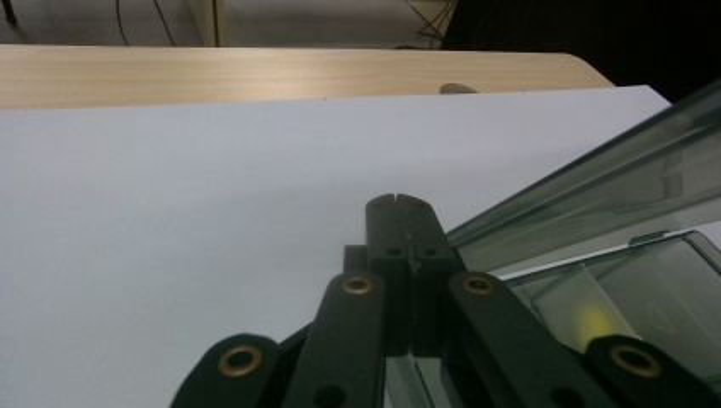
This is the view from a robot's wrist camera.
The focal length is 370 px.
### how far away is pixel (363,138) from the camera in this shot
about 10.0 in

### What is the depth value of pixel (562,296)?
about 6.9 in

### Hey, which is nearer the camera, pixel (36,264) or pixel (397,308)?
pixel (397,308)

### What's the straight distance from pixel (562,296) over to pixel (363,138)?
about 6.0 in

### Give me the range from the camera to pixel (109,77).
about 10.5 in

